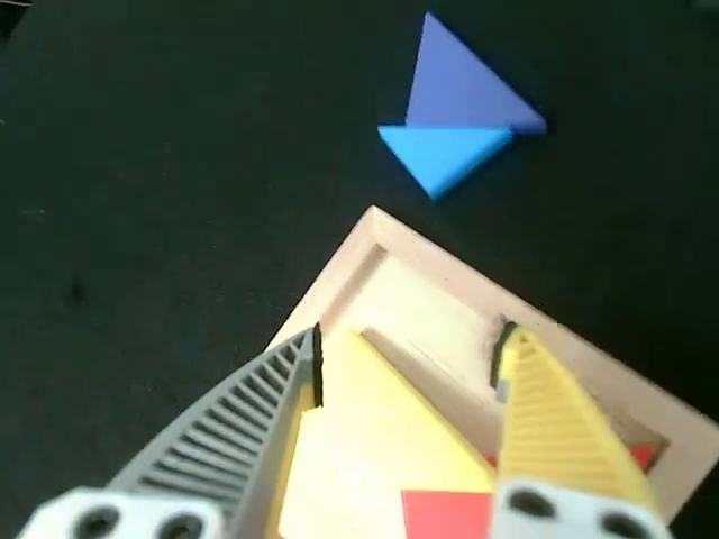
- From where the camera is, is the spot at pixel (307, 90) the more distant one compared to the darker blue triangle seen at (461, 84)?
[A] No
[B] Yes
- [B] Yes
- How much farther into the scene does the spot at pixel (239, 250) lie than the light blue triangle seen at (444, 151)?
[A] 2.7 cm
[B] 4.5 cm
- [A] 2.7 cm
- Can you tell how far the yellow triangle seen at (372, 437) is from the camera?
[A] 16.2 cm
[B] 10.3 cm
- [A] 16.2 cm
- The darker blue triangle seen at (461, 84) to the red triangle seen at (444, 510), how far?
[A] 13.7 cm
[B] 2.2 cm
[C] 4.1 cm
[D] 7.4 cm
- [A] 13.7 cm
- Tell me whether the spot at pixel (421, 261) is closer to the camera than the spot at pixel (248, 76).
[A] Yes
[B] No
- [A] Yes
